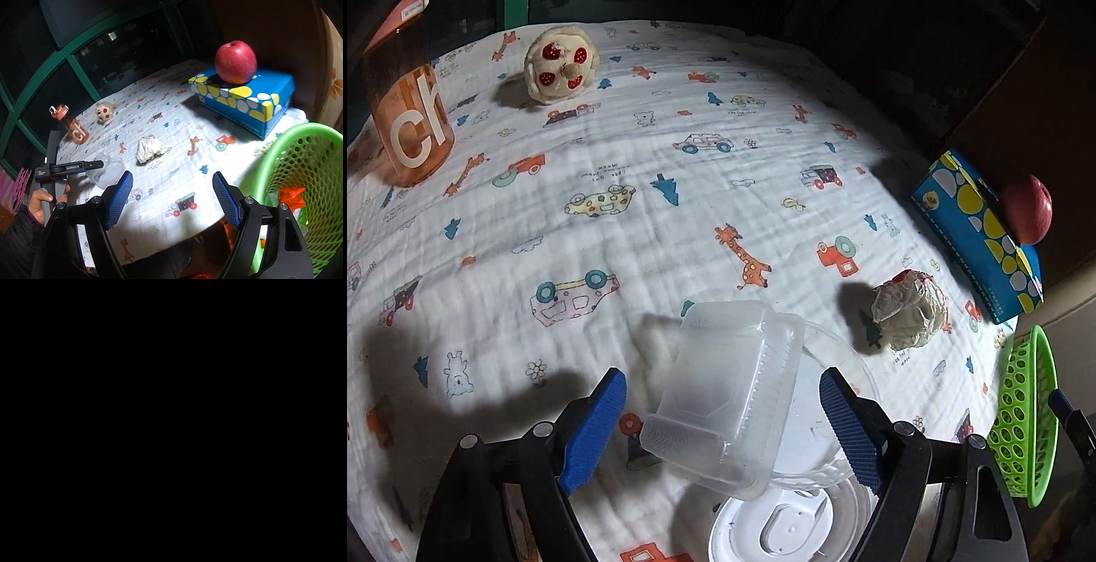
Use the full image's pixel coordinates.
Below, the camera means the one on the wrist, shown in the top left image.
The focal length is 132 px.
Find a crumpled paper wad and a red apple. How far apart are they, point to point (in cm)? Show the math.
Crumpled paper wad: at (149, 148), depth ≈ 26.2 cm
Red apple: at (236, 61), depth ≈ 17.6 cm
Offset across the image ≈ 21.4 cm
Depth offset = 26.2 - 17.6 = 8.6 cm
Straight-line distance = √(offset across the image² + depth offset²) = √(21.4² + 8.6²) = 23.1 cm
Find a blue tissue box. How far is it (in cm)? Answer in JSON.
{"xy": [242, 96], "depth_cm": 18.8}
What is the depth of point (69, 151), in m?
0.538
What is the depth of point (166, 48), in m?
0.663
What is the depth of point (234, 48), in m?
0.172
